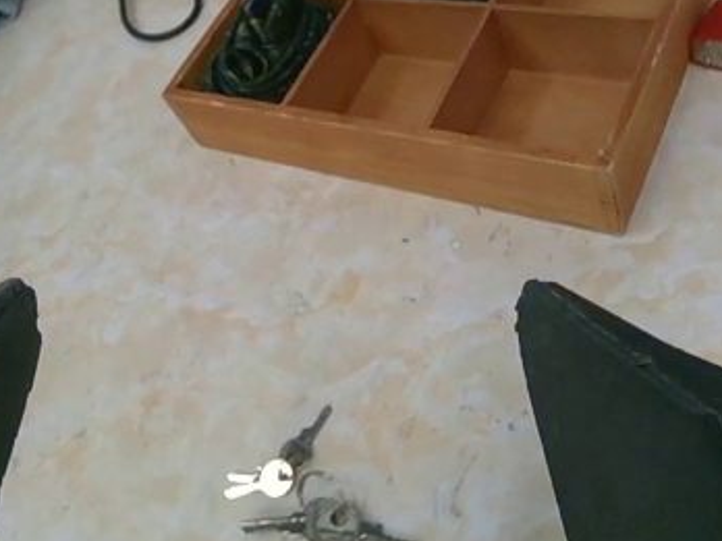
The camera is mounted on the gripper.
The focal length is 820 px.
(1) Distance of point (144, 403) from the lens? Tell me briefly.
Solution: Relative to the camera, point (144, 403) sits at a depth of 40.8cm.
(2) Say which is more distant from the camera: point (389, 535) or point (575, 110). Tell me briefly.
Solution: Ranking point (389, 535) and point (575, 110) by depth, the farther comes out as point (575, 110).
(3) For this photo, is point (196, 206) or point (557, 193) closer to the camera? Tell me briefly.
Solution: Of point (557, 193) and point (196, 206), the one nearer the lens is point (557, 193).
